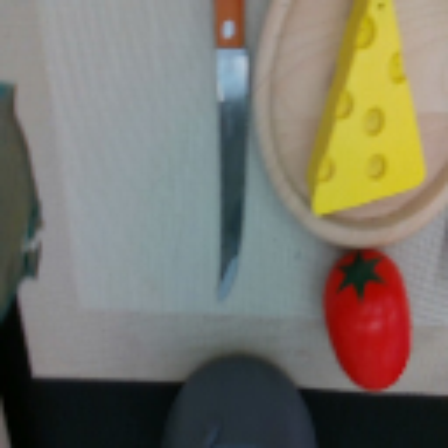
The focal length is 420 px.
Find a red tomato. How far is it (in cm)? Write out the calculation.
Position in the image: (369, 316)
Edge pixels: (327, 326), (406, 314)
Span in the image = √((406 − 327)² + (326 − 314)²) = 80 px
Physical span ≈ 4.5 cm
Depth = focal length × physical span / span in the image = 420 × 4.5 / 80 = 23.6 cm
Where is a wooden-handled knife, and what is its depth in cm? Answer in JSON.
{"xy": [229, 159], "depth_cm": 25.3}
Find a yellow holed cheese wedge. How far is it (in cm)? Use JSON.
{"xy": [369, 113], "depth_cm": 22.2}
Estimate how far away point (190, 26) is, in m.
0.232
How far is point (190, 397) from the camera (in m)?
0.278
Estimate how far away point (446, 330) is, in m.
0.304
